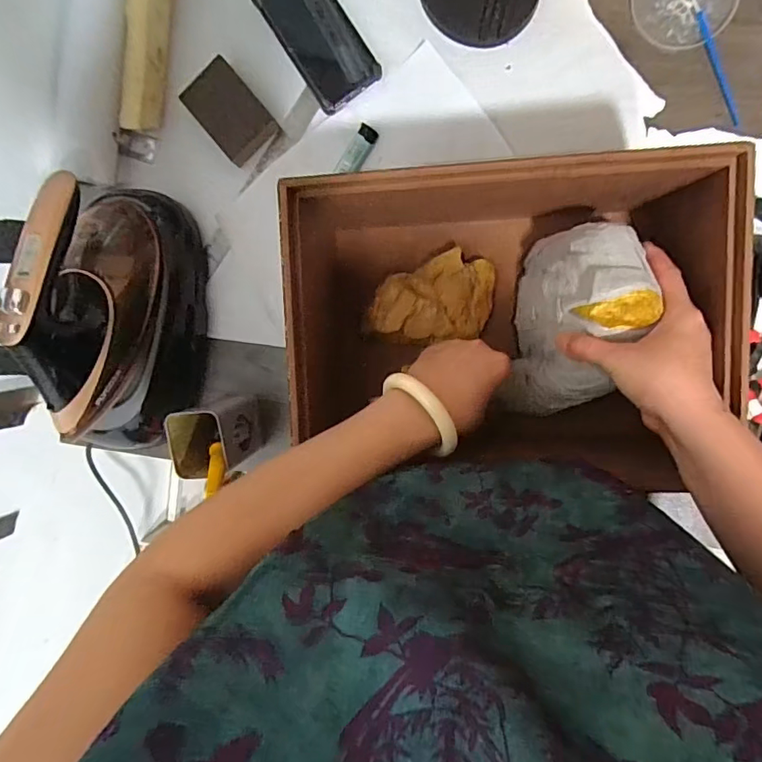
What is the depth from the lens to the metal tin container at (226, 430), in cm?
58.4
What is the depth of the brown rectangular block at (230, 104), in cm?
58.8
